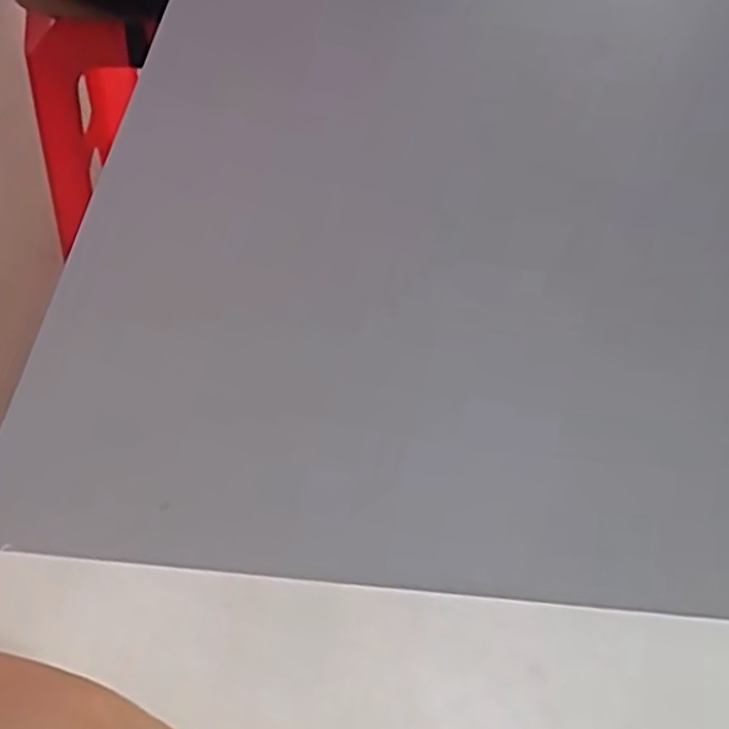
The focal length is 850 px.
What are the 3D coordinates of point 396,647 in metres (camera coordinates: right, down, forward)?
(0.005, 0.053, 0.174)

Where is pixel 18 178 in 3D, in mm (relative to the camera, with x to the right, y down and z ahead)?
(-651, -347, 1498)

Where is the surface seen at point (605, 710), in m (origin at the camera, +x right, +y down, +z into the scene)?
(0.041, 0.060, 0.168)

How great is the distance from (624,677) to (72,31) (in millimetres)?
961

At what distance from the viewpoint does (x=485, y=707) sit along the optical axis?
0.168 m

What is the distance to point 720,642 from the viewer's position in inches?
6.92

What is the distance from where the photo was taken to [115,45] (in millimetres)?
917

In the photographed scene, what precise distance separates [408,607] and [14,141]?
5.094ft

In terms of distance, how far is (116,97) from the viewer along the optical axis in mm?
985

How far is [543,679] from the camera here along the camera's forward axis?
0.560ft

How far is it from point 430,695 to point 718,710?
50 mm

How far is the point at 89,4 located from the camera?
0.882 metres

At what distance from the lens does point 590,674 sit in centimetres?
17.1

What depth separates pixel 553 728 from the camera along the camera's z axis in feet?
0.546

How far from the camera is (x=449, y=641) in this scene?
174 millimetres
